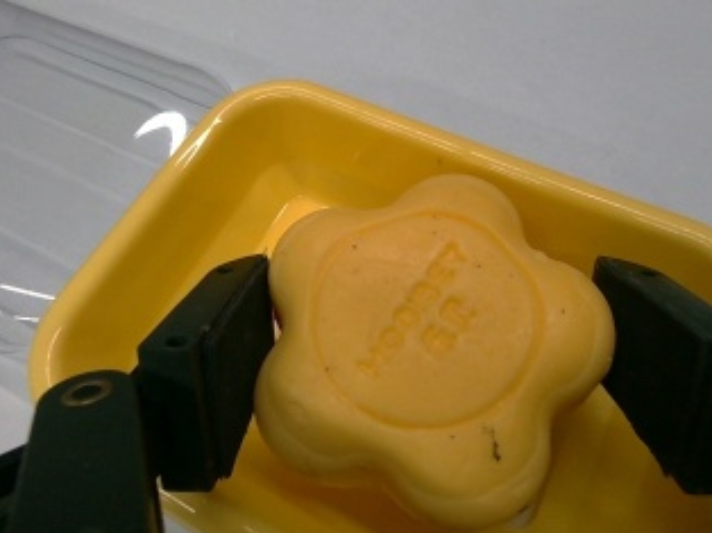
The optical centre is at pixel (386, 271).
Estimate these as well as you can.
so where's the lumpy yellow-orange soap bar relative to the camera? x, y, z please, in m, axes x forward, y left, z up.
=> (0.079, -0.009, -0.011)
